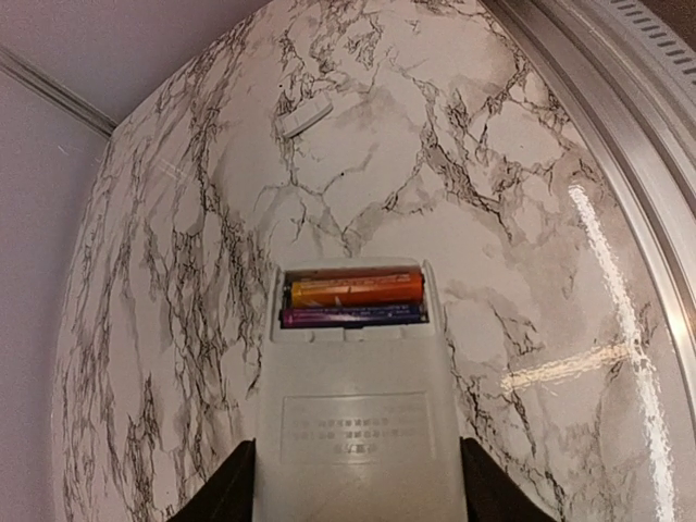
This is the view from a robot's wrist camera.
[request] So how far is the surface at <134, 420> from the surface at <240, 77>?
[reply] 0.410m.
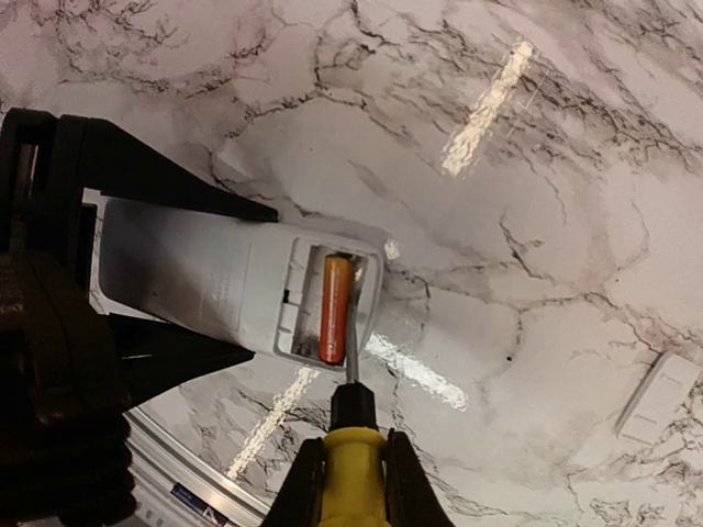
[request] So how far is the surface at <157, 365> from the surface at <597, 168>?
[reply] 0.182m.
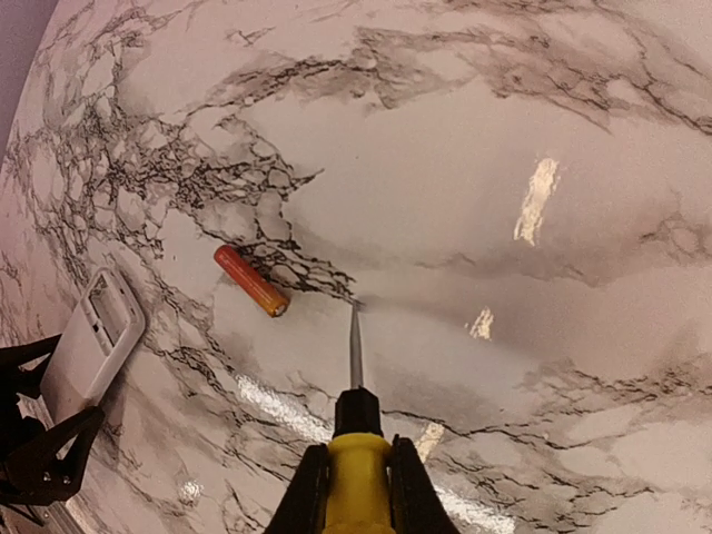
[request] So how far is the surface at <277, 355> from the surface at <146, 189>?
[reply] 0.134m.
